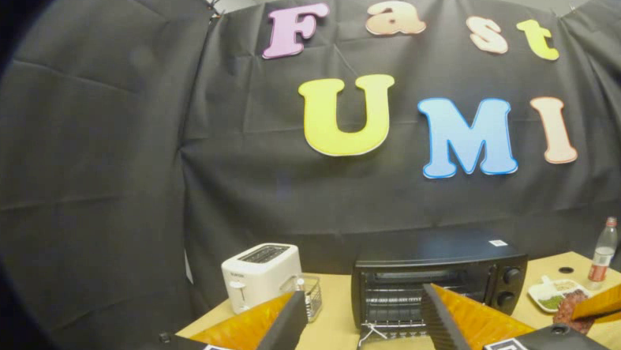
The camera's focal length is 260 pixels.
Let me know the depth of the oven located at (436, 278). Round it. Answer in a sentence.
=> The range from the camera to the oven located at (436, 278) is 57 centimeters.
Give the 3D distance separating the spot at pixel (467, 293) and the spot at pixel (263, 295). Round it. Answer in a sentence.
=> The segment joining the spot at pixel (467, 293) and the spot at pixel (263, 295) has a length of 48 centimeters.
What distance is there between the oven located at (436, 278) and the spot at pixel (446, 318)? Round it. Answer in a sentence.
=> In the real scene, the oven located at (436, 278) and the spot at pixel (446, 318) are separated by 60 centimeters, point to point.
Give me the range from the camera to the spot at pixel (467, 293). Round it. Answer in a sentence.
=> From where the picture was taken, the spot at pixel (467, 293) is about 45 centimeters away.
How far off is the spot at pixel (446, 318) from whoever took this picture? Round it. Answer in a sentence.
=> The distance from the camera to the spot at pixel (446, 318) is 9 centimeters.
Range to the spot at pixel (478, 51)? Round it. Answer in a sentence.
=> Along the camera's viewing axis, the spot at pixel (478, 51) is 78 centimeters out.
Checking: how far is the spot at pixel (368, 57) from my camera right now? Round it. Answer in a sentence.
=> In camera coordinates, the spot at pixel (368, 57) has a depth of 90 centimeters.
